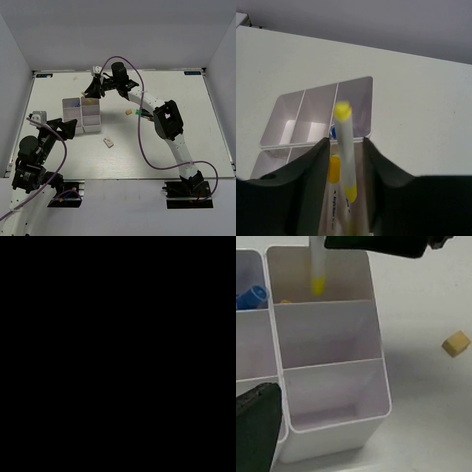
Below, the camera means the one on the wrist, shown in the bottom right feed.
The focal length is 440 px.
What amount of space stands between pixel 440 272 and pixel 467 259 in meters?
0.072

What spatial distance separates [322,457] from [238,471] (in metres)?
0.320

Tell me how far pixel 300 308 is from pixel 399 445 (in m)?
0.181

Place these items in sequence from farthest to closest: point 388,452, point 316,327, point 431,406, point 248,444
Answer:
point 431,406, point 388,452, point 316,327, point 248,444

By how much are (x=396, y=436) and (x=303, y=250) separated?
212 mm

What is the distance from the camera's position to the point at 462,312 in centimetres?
60.6

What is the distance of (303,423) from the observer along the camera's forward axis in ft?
1.442

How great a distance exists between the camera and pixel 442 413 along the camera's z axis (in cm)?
49.9

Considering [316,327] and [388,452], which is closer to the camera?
[316,327]

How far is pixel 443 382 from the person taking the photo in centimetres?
52.4

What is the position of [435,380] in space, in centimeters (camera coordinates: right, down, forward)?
(9.9, 3.2, 52.3)

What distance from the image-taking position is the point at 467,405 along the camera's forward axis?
51.5 cm

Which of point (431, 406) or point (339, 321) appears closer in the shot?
point (339, 321)

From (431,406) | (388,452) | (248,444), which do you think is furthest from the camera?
(431,406)

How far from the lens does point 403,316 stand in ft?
1.869

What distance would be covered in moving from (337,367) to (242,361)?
0.289 ft

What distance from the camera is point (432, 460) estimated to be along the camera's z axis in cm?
46.0

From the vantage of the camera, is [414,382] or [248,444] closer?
[248,444]

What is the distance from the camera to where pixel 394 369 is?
0.514m

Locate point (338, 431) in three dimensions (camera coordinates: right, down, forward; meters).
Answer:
(-0.013, 0.066, 0.383)

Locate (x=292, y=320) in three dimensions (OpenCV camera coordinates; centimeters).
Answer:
(-5.3, -3.0, 39.5)

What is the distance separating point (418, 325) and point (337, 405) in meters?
0.176

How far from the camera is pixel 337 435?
392mm
